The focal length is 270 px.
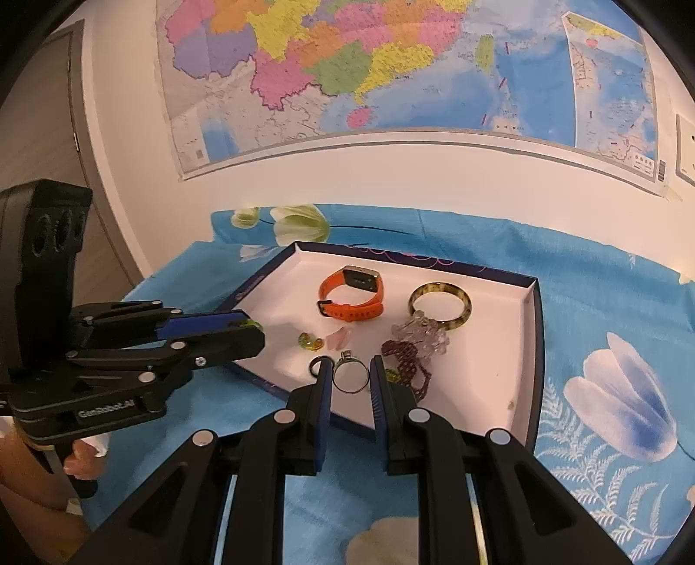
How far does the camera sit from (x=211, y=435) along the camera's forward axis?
0.218 feet

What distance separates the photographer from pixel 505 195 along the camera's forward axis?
272mm

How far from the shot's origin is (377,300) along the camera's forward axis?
0.253m

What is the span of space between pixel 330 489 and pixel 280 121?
0.462 metres

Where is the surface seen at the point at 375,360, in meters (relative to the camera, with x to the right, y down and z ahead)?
(0.012, 0.026, 0.115)

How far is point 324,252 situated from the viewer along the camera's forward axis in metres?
0.336

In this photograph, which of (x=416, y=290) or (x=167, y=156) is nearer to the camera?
(x=416, y=290)

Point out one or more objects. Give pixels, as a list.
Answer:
- silver ring (350, 377)

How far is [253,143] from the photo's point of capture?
391 millimetres

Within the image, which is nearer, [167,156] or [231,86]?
[231,86]

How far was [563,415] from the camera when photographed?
13.9cm

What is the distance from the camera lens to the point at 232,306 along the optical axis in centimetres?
27.6

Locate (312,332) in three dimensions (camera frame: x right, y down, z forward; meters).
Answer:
(-0.036, 0.030, 0.255)

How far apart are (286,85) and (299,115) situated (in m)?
0.058

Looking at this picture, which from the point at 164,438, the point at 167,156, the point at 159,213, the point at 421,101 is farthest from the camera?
the point at 159,213

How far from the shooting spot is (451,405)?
0.569 feet

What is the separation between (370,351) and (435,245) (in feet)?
0.599

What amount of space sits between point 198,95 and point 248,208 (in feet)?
0.951
